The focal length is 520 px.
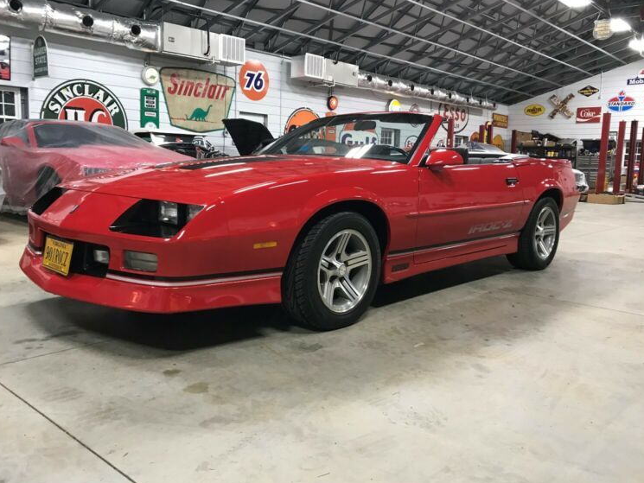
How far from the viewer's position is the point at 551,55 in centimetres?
1892

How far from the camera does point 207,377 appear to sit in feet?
6.76

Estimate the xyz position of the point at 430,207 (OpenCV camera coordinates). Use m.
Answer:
(0.63, -0.20, 3.01)

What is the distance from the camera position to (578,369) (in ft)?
7.43

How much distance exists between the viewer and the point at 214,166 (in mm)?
2687

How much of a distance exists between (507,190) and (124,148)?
419 cm

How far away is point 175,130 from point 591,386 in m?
10.5

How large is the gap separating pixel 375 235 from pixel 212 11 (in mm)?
9250

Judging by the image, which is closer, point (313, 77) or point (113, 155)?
point (113, 155)

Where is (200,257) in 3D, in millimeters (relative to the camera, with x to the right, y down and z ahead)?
(-496, 63, 2102)

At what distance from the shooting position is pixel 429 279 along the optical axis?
3.88 metres

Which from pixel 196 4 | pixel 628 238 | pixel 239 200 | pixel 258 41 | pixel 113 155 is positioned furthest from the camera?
pixel 258 41

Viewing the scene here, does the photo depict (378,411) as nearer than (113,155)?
Yes

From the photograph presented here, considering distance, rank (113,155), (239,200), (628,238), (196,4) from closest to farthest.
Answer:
(239,200)
(113,155)
(628,238)
(196,4)

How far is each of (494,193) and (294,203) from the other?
1785 millimetres

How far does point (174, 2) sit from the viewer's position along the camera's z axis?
9691 mm

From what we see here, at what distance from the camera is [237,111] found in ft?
40.5

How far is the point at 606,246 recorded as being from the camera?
5.82 m

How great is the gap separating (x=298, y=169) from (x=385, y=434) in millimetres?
1370

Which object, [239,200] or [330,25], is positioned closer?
[239,200]

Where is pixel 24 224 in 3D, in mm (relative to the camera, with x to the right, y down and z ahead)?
(-3447, -201, 5987)

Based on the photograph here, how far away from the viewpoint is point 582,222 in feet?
27.4

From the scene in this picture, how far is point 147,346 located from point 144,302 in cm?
36
